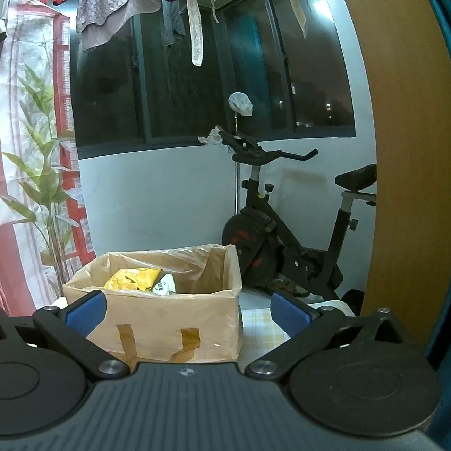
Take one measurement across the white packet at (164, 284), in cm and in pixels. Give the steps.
True span ≈ 4.3 cm
Opposite edges: (153, 287), (174, 283)
Apparent span = √((174 - 153)² + (287 - 283)²) = 21 px
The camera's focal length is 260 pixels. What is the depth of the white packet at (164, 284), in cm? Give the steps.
Depth = focal length × true span / apparent span = 260 × 4.3 / 21 = 53.2 cm
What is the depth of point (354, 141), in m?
1.117
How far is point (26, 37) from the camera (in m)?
0.614
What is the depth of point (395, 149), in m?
0.539
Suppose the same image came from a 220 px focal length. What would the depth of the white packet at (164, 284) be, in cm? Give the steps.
Depth = focal length × true span / apparent span = 220 × 4.3 / 21 = 45.0 cm
